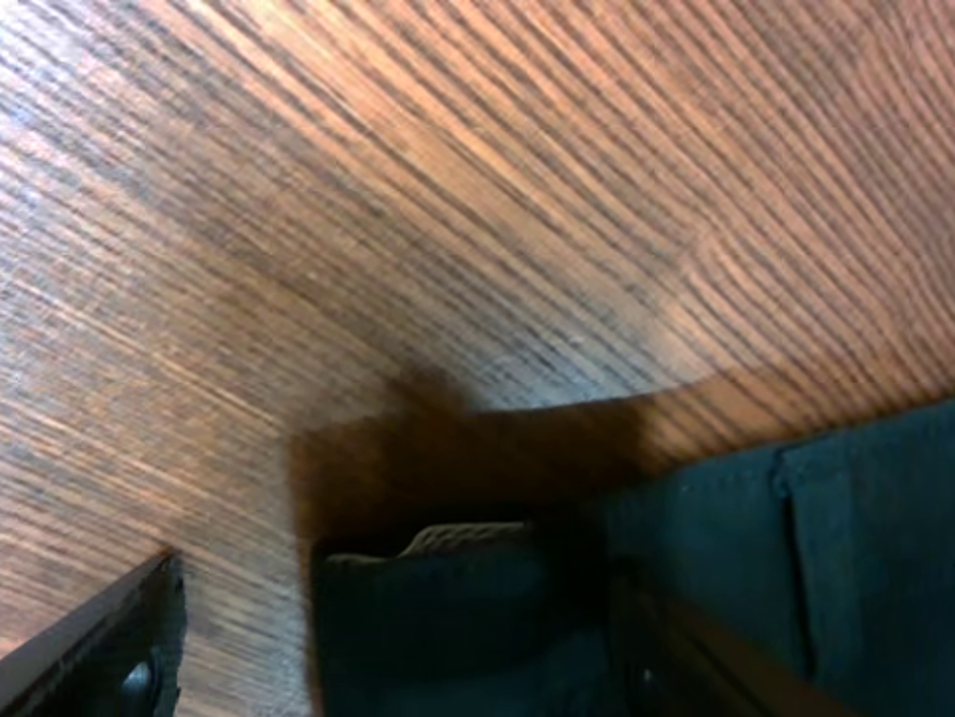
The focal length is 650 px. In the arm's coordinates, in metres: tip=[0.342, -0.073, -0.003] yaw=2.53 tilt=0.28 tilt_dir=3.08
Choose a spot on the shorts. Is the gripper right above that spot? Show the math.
Shorts: pixel (458, 628)
Going straight down, the gripper lands at: (384, 561)
Error right in the picture: about 0.012 m
Error up in the picture: about -0.014 m
Picture right, in the arm's axes = (cos(yaw), sin(yaw)) = (cos(2.53), sin(2.53)) = (-0.819, 0.574)
Picture up, in the arm's axes = (-sin(yaw), cos(yaw)) = (-0.574, -0.819)
Move = error right * picture right + error up * picture up = 0.012 * (-0.819, 0.574) + (-0.014) * (-0.574, -0.819) = (-0.002, 0.018) m
Goal = tip + move = (0.342, -0.073) + (-0.002, 0.018) = (0.340, -0.055) m
Length of the move = sqrt((-0.002)^2 + 0.018^2) = 0.018 m
Lined up (within 0.02 m)? 0.018 < 0.02, so yes
